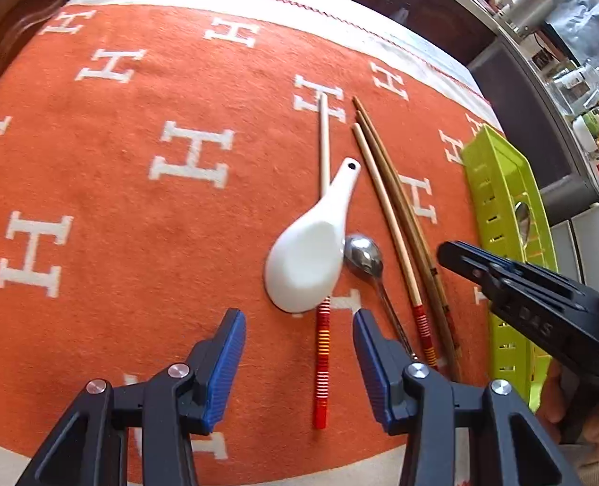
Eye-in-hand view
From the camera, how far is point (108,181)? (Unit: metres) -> Roughly 0.136 m.
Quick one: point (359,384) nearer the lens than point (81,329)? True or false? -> False.
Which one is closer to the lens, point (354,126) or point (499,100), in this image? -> Point (354,126).
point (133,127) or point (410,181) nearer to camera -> Point (133,127).
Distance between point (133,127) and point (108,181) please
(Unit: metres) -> Roughly 0.041 m.
